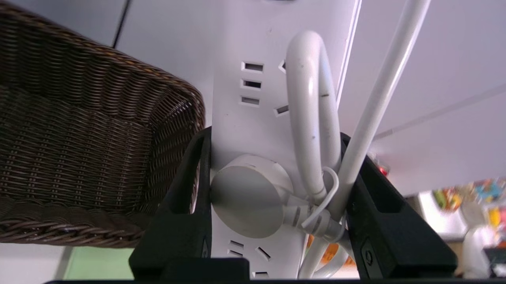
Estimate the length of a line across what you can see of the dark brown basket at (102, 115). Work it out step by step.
True size: about 20.7 cm
Opposite edges: (102, 45), (102, 246)
Size in the image = 246 - 45 = 201 px
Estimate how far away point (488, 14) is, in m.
0.258
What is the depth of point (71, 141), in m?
0.314
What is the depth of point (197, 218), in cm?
8.3
